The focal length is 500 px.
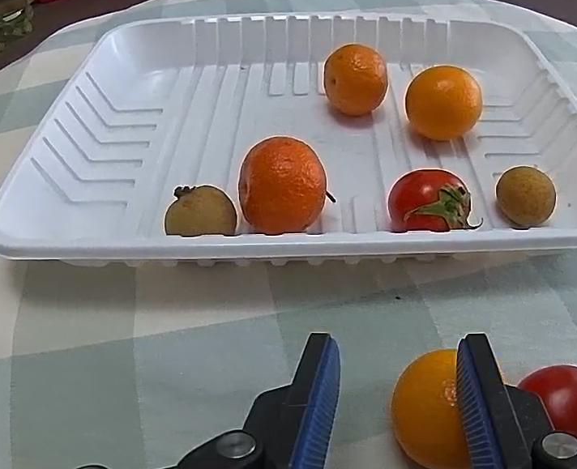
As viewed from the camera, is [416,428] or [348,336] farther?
[348,336]

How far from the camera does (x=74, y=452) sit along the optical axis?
14.8cm

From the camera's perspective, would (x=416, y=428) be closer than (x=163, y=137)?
Yes

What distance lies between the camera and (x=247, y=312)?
183mm

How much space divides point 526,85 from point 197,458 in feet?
0.89

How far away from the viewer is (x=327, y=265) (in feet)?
0.64

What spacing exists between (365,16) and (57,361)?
26.0 cm

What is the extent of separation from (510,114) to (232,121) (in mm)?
160

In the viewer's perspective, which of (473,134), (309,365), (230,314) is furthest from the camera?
(473,134)

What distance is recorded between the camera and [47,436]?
15.1 cm

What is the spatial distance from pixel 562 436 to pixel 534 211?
0.14m

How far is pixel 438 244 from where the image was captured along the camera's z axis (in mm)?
164

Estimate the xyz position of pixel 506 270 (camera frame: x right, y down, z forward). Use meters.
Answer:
(0.087, 0.015, 0.187)

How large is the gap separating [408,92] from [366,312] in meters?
0.12

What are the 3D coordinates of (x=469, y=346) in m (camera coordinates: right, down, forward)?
(0.041, 0.026, 0.108)

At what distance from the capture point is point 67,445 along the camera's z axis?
0.15m

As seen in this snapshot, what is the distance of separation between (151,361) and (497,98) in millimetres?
240

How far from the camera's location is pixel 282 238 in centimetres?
16.9

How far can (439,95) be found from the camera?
0.23 meters

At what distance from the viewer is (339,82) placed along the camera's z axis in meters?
0.25

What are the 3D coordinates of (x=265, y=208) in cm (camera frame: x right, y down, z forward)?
(-0.9, -1.0, 18.7)

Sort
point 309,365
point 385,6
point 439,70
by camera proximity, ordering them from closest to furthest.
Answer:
point 309,365, point 439,70, point 385,6
